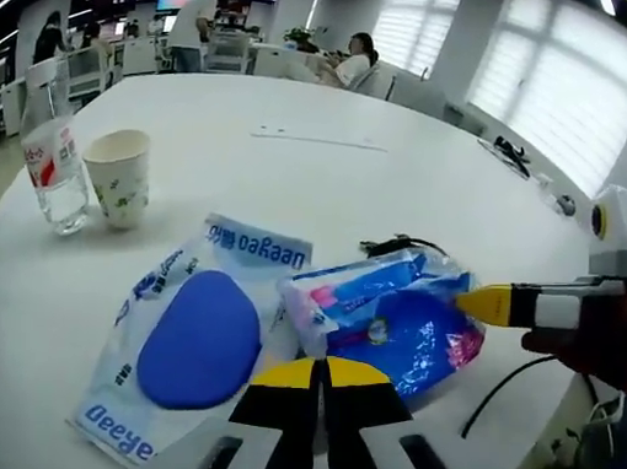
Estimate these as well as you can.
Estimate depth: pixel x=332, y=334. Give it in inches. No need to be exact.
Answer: roughly 5 inches
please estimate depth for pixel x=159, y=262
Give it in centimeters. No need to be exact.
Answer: roughly 20 centimeters
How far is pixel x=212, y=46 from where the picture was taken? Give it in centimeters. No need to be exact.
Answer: roughly 220 centimeters
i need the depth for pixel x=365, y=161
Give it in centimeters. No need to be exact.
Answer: roughly 45 centimeters
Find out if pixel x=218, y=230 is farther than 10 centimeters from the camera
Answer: yep
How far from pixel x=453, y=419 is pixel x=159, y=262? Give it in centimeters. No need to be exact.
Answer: roughly 29 centimeters
